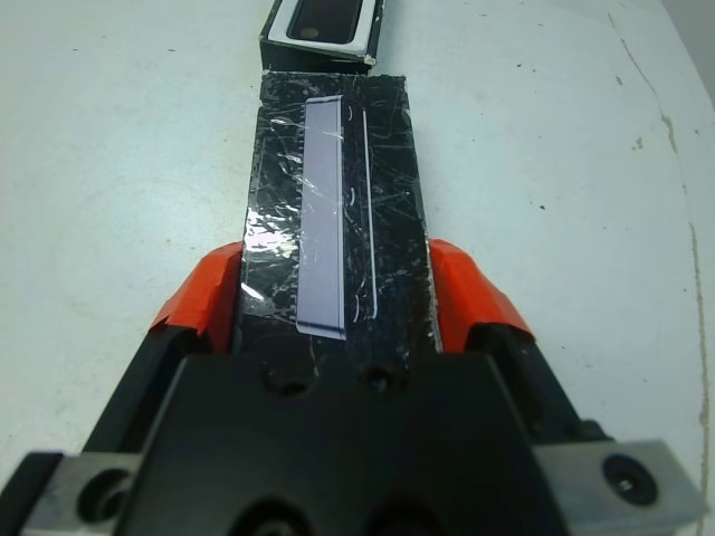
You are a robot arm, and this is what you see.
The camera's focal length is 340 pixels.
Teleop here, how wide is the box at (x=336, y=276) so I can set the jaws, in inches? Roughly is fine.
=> 2 inches
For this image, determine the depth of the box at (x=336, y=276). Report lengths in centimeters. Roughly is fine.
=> 10 centimeters
